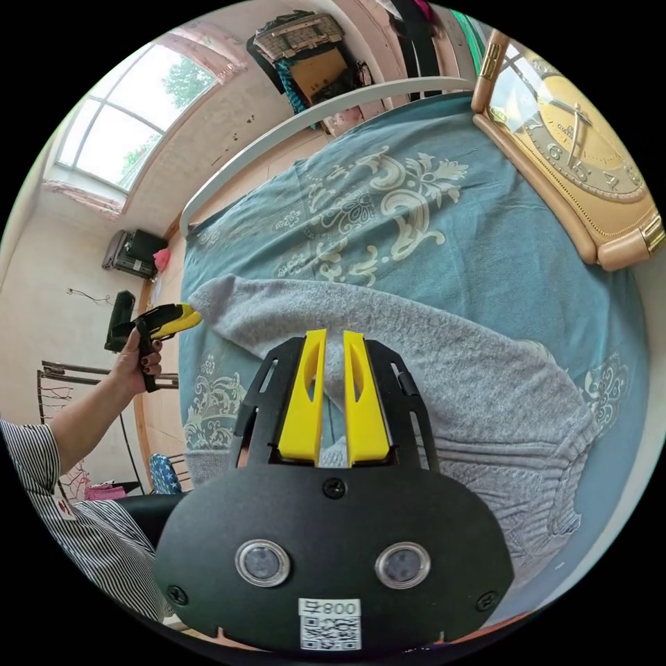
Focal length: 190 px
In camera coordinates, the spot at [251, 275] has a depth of 0.395 m.
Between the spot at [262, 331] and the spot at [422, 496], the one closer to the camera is the spot at [422, 496].
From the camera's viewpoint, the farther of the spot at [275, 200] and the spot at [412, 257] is the spot at [275, 200].
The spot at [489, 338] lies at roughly 0.198 m from the camera.
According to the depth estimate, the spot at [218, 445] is 0.381 m from the camera.
